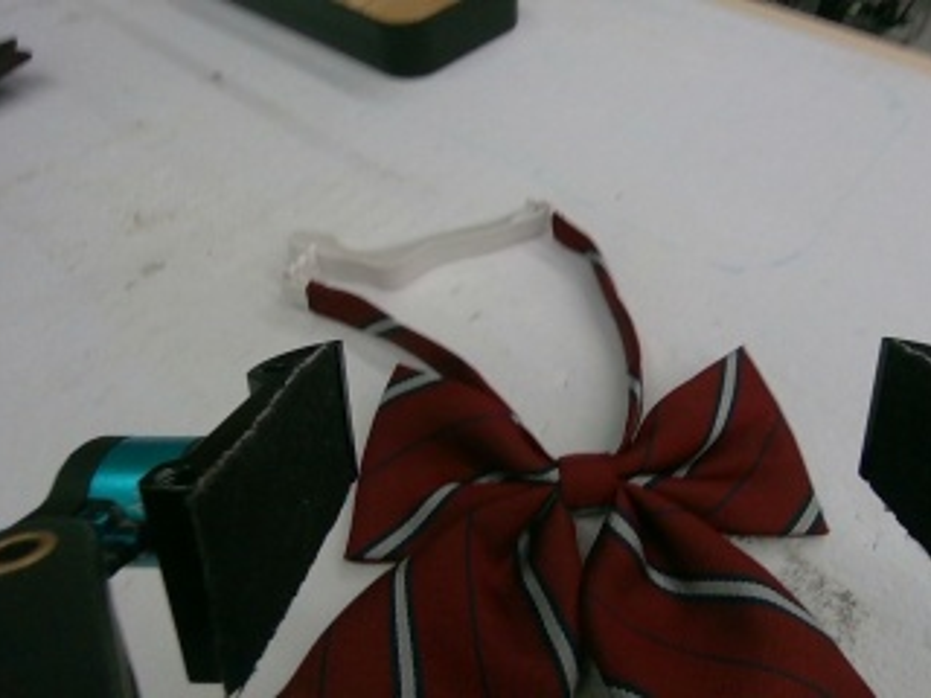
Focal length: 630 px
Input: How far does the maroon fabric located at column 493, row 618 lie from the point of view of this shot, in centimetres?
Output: 15.3
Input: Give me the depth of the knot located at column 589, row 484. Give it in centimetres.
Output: 17.2
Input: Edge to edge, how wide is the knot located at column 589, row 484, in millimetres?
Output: 16
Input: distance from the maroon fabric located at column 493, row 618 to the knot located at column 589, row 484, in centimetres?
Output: 4.2
